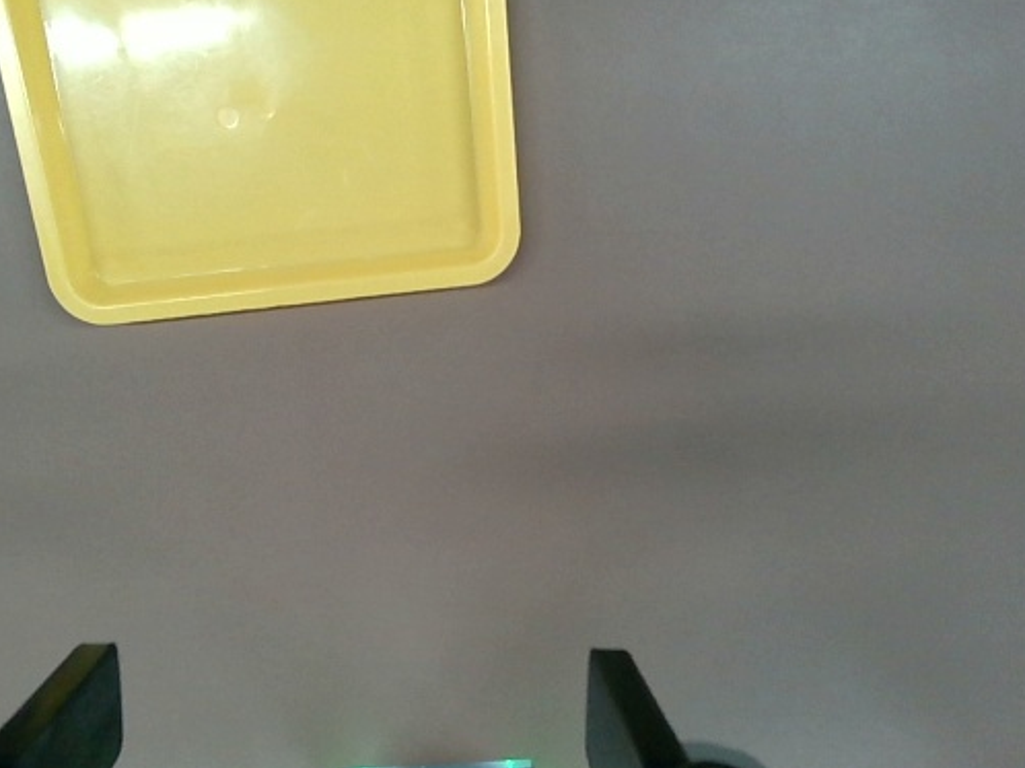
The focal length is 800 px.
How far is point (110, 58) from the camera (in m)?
0.545
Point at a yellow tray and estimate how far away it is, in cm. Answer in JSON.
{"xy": [256, 81], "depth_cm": 55.4}
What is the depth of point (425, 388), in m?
0.618
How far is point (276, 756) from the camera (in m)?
0.702
